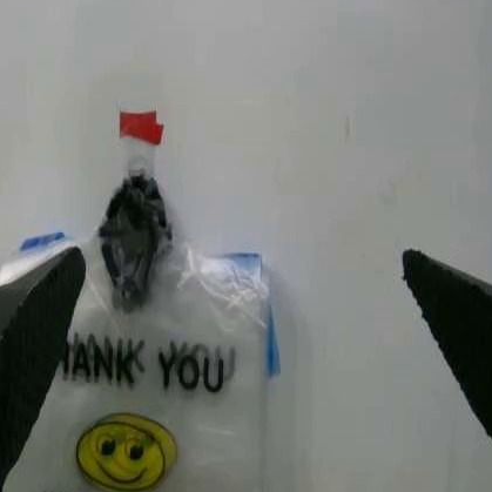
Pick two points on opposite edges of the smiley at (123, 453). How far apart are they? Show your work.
Actual size ≈ 12.1 cm
Edge pixels: (76, 453), (176, 453)
Size in pixels = 176 − 76 = 100 px
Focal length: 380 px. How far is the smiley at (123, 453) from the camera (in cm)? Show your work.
Distance from the camera = focal length × actual size / size in pixels = 380 × 12.1 / 100 = 46.0 cm
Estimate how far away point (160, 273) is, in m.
0.454
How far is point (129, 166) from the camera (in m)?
0.495
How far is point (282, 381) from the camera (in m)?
0.461
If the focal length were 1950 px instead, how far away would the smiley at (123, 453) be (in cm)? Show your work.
Distance from the camera = focal length × actual size / size in pixels = 1950 × 12.1 / 100 = 235.9 cm
